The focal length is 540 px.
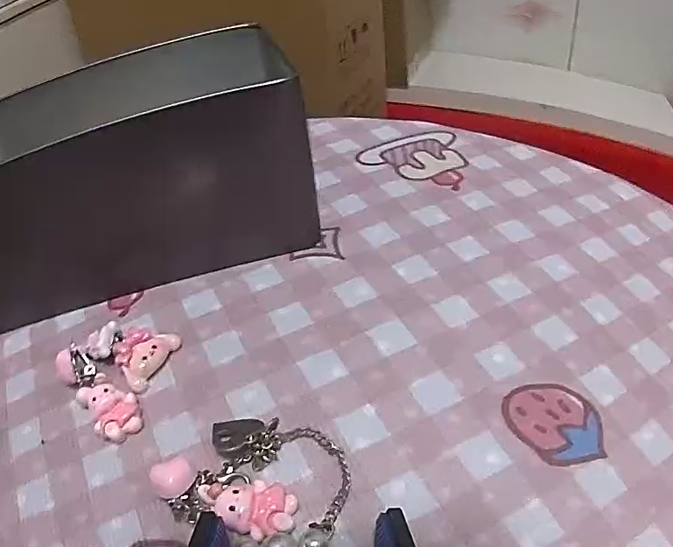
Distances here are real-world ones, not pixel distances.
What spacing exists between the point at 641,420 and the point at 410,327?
0.263 ft

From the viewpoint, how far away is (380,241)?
210 millimetres

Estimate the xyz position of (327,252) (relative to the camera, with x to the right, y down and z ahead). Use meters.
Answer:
(-0.003, -0.008, 0.206)

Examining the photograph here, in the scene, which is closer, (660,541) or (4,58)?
(660,541)

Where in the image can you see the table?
(607, 348)

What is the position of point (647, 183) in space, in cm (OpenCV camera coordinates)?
(67.2, -22.9, 103.8)

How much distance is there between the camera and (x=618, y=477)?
0.420ft

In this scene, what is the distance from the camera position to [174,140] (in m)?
0.167

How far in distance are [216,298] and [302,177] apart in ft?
0.174

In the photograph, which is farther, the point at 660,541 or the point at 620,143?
the point at 620,143

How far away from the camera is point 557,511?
0.122 metres

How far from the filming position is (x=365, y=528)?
12.4cm

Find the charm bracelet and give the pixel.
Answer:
[275,497]

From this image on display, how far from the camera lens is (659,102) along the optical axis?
3.796 feet

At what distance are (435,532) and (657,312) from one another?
0.120m

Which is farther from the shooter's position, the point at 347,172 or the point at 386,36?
the point at 386,36

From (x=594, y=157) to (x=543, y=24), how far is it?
441mm

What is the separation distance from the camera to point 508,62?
1303 millimetres

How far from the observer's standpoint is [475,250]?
202 mm
